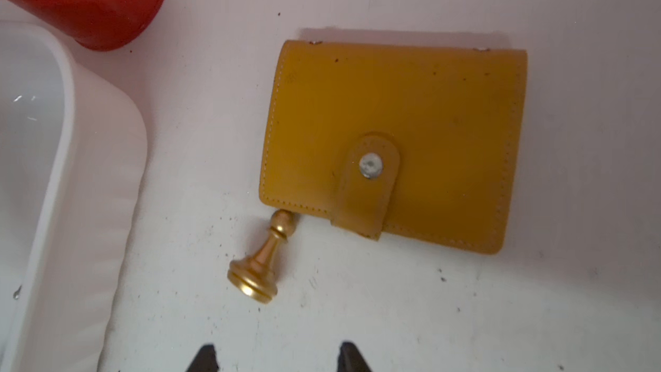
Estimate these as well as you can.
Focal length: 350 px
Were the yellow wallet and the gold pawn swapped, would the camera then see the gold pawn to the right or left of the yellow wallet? right
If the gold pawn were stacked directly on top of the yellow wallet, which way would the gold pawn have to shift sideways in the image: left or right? right
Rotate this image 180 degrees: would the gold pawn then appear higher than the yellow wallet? yes
